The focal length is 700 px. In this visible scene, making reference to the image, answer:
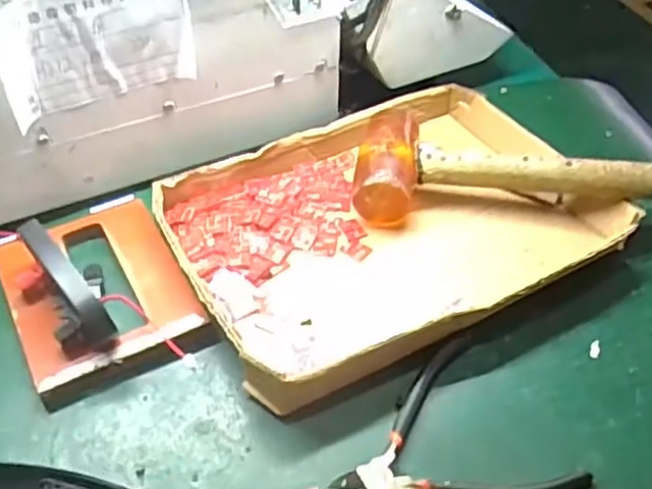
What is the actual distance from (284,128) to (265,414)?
28.3 centimetres

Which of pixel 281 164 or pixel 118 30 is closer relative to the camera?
pixel 118 30

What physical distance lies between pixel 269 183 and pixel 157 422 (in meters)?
0.236

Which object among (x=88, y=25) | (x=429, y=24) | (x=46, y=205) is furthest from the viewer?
(x=429, y=24)

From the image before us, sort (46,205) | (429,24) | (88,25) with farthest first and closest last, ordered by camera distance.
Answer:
(429,24)
(46,205)
(88,25)

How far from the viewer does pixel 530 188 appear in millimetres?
566

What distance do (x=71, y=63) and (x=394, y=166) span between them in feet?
0.830

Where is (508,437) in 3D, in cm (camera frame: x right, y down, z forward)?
(11.7, 12.3, 45.0)

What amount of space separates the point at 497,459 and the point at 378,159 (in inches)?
9.57

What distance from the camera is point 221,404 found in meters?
0.466

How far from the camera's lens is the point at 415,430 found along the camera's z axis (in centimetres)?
45.0

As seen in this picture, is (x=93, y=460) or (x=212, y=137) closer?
(x=93, y=460)

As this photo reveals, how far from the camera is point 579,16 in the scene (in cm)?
236.0

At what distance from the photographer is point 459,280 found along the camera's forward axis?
0.538 metres

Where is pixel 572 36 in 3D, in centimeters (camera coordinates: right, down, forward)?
(75.9, -64.3, 217.1)

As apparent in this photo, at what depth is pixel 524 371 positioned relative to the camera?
48.5 centimetres

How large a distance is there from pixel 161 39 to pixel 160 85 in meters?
0.039

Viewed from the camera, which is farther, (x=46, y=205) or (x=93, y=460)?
(x=46, y=205)

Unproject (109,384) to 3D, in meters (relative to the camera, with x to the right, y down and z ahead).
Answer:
(-0.146, 0.094, 0.474)

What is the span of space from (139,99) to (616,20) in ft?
6.982

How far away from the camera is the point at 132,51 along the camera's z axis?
1.708 ft

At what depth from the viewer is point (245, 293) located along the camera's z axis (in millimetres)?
515

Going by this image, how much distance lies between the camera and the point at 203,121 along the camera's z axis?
1.958 ft
